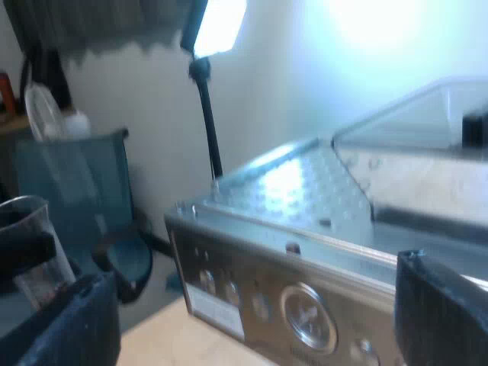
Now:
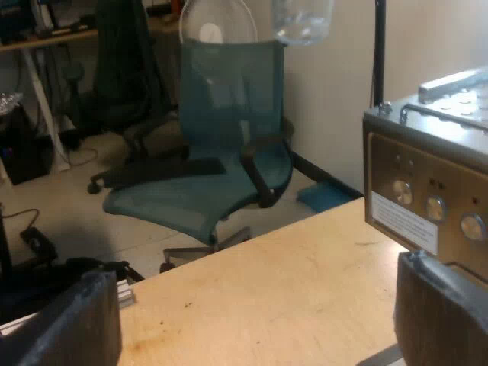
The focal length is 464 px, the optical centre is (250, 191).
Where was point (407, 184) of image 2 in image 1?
[209, 274]
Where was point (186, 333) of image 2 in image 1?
out of view
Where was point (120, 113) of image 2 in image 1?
out of view
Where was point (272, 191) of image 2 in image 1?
[134, 283]
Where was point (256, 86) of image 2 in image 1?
[102, 180]
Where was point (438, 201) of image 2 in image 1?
[233, 287]
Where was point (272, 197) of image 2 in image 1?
[134, 291]
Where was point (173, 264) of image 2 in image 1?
out of view
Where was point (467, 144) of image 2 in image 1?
[241, 235]
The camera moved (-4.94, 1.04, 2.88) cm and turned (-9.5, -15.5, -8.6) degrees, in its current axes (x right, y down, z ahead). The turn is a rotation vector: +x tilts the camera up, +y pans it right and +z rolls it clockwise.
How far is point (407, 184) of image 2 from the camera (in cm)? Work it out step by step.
Match in image 1: (209, 274)
Lens distortion: small
With the camera's turn undone = (209, 274) rotated by (9.5, 15.5, 8.6) degrees = (329, 199)
Disparity in x = 329 − 407 = -78 px
Pixels from centre = 329 − 250 = 79 px
Depth = (focal length × move right − pixels from centre × move ahead) ÷ disparity = (464 × (-4.94) − 79 × 2.88) ÷ (-78) = (-2292.16 − 227.52) ÷ (-78) = -2519.68 ÷ (-78) = 32.3 cm
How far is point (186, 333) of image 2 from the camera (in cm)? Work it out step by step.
Match in image 1: out of view, so can't triangulate
Depth by eye ≈ 62.8 cm
